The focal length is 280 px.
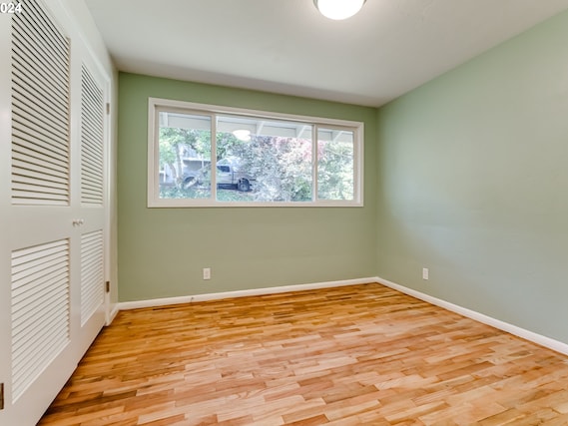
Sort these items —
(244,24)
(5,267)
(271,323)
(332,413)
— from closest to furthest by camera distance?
(5,267) < (332,413) < (244,24) < (271,323)

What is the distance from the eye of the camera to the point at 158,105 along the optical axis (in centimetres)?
299

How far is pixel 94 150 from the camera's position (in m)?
2.12

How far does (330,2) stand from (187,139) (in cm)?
199

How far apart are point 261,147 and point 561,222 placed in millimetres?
2795

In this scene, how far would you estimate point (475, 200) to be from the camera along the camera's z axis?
2511mm

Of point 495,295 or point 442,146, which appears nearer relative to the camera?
point 495,295

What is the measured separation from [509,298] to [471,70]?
6.70 feet

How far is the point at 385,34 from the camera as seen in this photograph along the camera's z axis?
2171mm

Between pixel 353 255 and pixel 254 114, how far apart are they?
85.8 inches

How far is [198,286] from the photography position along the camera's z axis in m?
3.11

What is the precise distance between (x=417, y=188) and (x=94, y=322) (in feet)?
10.8

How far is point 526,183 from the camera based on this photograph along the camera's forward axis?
2112mm

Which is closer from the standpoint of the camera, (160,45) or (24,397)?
(24,397)

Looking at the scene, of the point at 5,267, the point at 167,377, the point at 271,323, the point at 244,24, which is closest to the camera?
the point at 5,267

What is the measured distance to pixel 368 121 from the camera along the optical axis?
3.80 metres

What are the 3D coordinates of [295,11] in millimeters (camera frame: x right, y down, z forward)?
(87, -1388, 1941)

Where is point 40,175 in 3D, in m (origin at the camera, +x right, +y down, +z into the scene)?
(-1.12, -0.17, 1.35)

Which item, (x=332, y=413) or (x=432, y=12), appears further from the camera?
(x=432, y=12)

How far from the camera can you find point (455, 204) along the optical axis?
8.91 ft

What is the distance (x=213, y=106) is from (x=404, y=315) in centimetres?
291

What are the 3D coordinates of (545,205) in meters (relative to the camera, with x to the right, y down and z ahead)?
(1.93, -0.06, 2.00)

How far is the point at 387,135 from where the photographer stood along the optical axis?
3.65m
